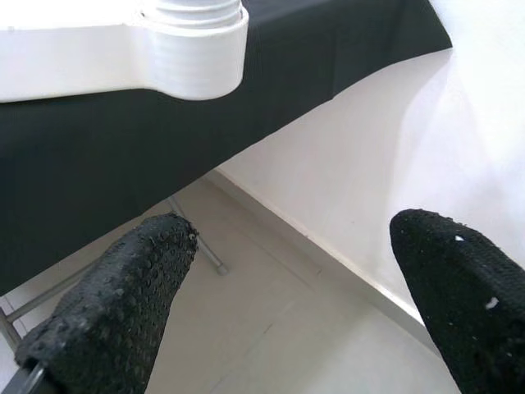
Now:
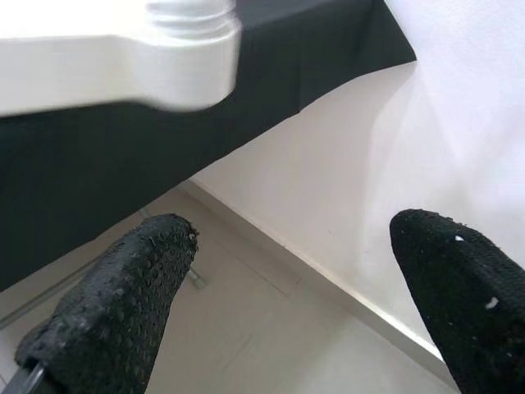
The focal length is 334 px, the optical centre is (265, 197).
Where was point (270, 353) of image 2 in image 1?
[290, 340]
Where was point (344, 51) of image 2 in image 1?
[378, 37]
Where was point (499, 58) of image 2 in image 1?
out of view
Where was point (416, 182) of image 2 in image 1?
[446, 173]
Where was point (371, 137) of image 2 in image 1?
[400, 127]
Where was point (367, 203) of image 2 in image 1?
[393, 194]
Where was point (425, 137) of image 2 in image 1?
[457, 127]
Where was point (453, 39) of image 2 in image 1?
[493, 24]
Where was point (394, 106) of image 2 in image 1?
[427, 95]
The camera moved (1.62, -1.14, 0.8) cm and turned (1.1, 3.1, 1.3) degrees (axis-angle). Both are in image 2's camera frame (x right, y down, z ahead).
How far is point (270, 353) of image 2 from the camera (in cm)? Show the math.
Same point in image 1: (290, 340)
Lens distortion: small
With the camera's turn undone = (290, 340) rotated by (-1.1, -3.1, -1.3) degrees = (275, 347)
Disparity in y = 347 − 353 = -6 px, too small to triangulate
Depth by eye ≈ 86.1 cm
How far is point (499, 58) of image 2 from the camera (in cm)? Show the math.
Same point in image 1: out of view, so can't triangulate
Depth by eye ≈ 42.5 cm
